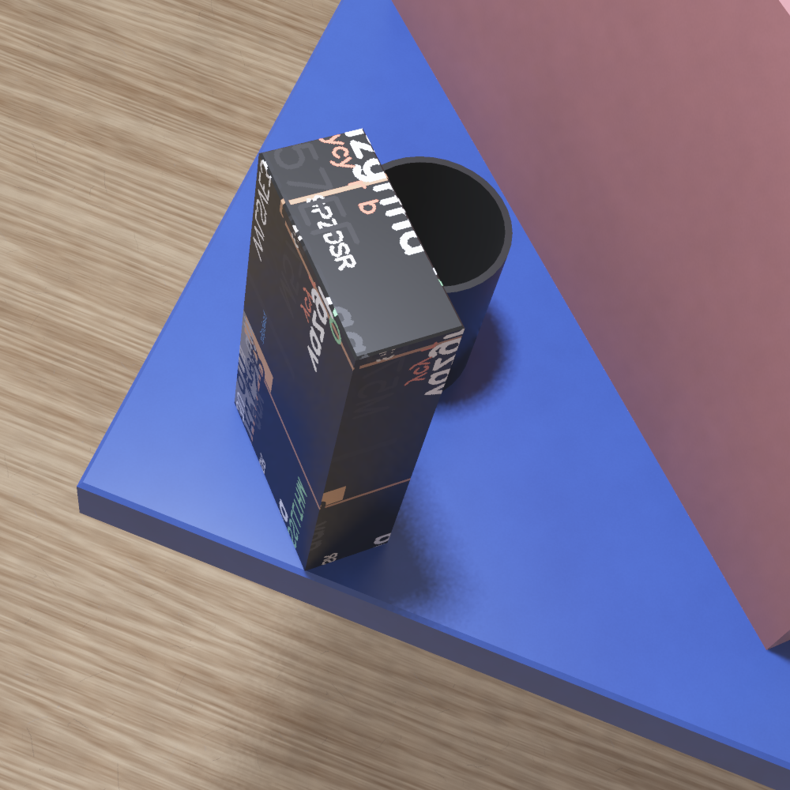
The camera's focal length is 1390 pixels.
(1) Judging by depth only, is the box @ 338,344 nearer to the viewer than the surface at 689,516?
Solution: yes
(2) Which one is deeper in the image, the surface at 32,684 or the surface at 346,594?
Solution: surface at 32,684
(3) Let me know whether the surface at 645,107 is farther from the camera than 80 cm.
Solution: no
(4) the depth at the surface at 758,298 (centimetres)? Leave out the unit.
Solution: 50.6
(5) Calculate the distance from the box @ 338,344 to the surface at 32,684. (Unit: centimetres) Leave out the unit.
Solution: 114.2
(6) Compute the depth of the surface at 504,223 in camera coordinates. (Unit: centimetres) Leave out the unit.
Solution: 55.6
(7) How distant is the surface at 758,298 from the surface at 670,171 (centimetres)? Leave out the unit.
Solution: 6.4
